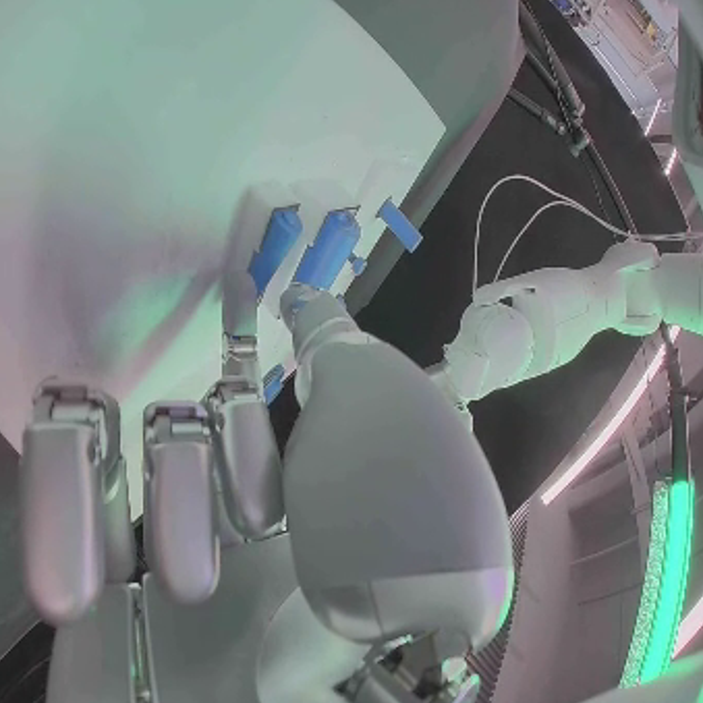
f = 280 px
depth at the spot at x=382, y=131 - 0.156 meters
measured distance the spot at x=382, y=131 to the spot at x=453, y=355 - 0.259 meters
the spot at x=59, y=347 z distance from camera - 0.056 meters
